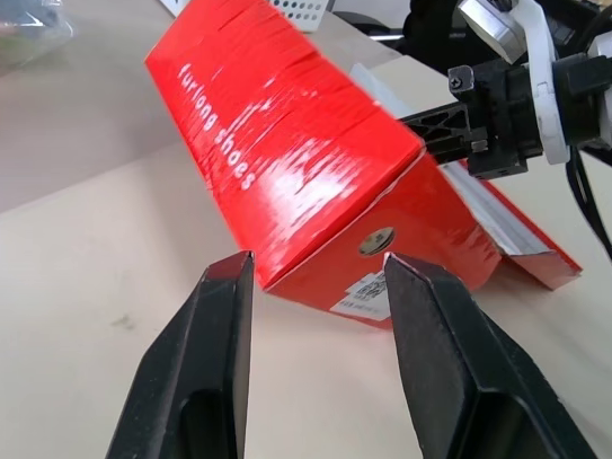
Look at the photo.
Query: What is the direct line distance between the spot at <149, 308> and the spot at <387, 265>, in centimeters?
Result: 16.1 cm.
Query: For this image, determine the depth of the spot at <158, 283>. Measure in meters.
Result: 0.240 m.
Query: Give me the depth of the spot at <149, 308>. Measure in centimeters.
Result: 22.7 cm.
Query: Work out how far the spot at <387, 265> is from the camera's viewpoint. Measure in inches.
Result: 4.2 in.
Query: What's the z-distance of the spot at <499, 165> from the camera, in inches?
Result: 9.5 in.
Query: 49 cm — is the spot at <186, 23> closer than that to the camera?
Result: Yes.
